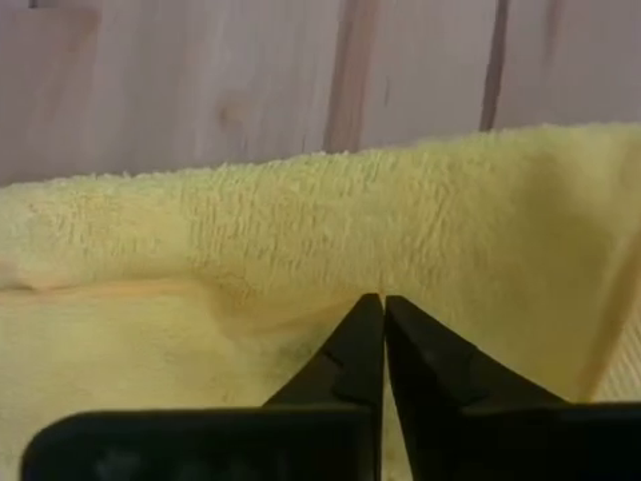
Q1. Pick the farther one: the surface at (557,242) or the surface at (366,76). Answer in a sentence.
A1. The surface at (366,76) sits farther back.

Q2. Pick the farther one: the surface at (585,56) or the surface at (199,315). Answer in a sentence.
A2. The surface at (199,315) sits farther back.

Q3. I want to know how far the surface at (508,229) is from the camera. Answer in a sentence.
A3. Its depth is about 11 cm.

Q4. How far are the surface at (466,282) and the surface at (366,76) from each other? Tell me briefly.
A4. Around 7 cm, point to point.

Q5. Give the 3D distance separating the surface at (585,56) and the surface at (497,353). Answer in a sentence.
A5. I get 8 cm.

